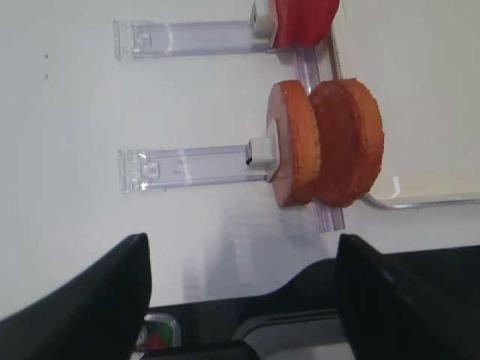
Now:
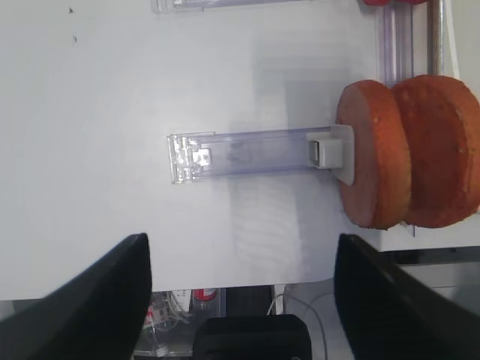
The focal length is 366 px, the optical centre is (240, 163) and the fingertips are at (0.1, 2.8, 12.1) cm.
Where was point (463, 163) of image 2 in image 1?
[359, 124]
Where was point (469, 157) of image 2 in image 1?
[361, 118]
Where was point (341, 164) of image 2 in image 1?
[271, 157]
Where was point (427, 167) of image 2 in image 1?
[334, 145]
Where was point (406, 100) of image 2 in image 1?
[317, 103]
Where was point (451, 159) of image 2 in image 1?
[350, 125]
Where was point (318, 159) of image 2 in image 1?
[251, 156]
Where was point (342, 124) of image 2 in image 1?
[269, 125]
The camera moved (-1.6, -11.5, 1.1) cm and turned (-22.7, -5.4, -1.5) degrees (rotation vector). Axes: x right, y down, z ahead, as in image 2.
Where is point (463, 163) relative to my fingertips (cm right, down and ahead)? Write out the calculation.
Same point in image 1: (359, 124)
Lens distortion: small
Without the rotation = (359, 124) rotated by (22.7, 5.4, 1.5) degrees = (422, -39)
Parallax in y = -39 - 163 = -202 px
Pixels from centre = -39 - 163 = -202 px
Depth = (focal length * move down - pixels from centre * move ahead) / parallax = (366 * (-11.5) - (-202) * 1.1) / (-202) = (-4209 - (-222.2)) / (-202) = -3986.8 / (-202) = 19.7 cm
Right of the camera: about 11.8 cm
Down from the camera: about 0.0 cm
From the fingertips = (right, down, depth) - fingertips = (11.8, 0.0, 19.7) - (0.1, 2.8, 12.1) = (11.7, -2.8, 7.6) cm
Is that point where the fingertips would close? no
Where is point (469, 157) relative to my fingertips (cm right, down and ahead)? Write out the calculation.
Same point in image 1: (361, 118)
Lens distortion: small
Without the rotation = (361, 118) rotated by (22.7, 5.4, 1.5) degrees = (425, -47)
Parallax in y = -47 - 157 = -204 px
Pixels from centre = -47 - 163 = -210 px
Depth = (focal length * move down - pixels from centre * move ahead) / parallax = (366 * (-11.5) - (-210) * 1.1) / (-204) = (-4209 - (-231)) / (-204) = -3978 / (-204) = 19.5 cm
Right of the camera: about 12.0 cm
Down from the camera: about -0.3 cm
From the fingertips = (right, down, depth) - fingertips = (12.0, -0.3, 19.5) - (0.1, 2.8, 12.1) = (11.9, -3.1, 7.4) cm
Is that point where the fingertips would close? no
